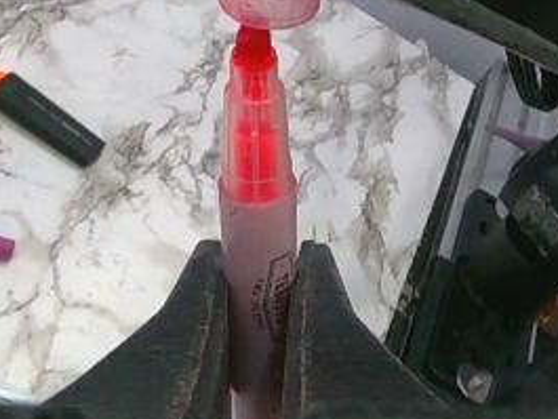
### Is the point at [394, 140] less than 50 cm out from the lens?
no

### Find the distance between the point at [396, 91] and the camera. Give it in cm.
72.1 cm

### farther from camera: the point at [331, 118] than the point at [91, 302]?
yes

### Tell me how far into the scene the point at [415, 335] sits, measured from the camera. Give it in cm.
54.4 cm

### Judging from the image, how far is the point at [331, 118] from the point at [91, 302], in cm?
27.2 cm

